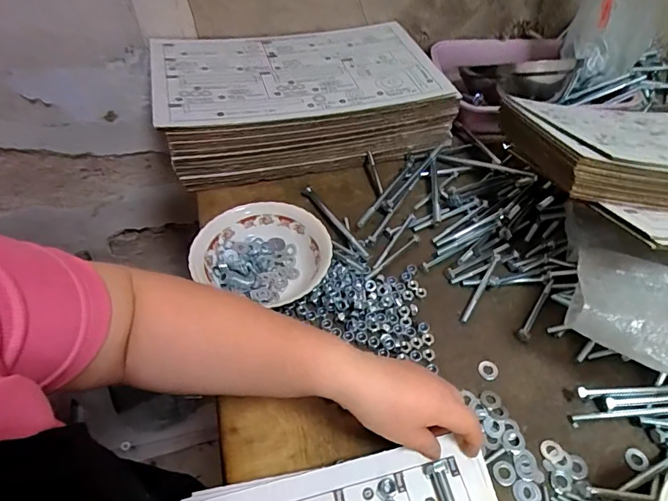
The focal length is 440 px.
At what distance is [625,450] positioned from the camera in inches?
14.76

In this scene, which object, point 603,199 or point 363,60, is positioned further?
point 363,60

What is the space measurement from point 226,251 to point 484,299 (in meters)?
0.300

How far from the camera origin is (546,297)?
48.5cm

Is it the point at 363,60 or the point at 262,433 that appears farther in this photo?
the point at 363,60

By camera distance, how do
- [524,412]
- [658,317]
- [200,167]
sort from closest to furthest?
[658,317]
[524,412]
[200,167]

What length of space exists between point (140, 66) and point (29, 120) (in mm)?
201

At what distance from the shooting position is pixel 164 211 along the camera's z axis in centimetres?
90.7

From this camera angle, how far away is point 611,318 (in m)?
0.351

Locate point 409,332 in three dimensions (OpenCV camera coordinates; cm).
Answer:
(8.1, 8.7, 45.7)

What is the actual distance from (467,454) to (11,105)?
807 millimetres

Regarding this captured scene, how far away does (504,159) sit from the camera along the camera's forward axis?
0.637m

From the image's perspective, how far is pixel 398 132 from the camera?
0.630 meters

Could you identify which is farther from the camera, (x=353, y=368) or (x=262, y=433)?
(x=262, y=433)

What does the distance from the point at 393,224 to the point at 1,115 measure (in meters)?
0.640

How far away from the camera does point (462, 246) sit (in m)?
0.535

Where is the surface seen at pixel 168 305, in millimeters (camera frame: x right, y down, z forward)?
(-119, 40, 321)

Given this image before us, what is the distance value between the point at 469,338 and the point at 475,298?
0.170 feet

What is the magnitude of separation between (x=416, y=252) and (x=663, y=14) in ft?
2.870

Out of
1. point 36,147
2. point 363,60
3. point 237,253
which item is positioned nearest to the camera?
point 237,253

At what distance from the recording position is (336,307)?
1.551 feet

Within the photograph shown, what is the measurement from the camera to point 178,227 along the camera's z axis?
93.8 cm

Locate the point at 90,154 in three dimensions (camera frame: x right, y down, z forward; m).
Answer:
(-0.423, -0.166, 0.789)
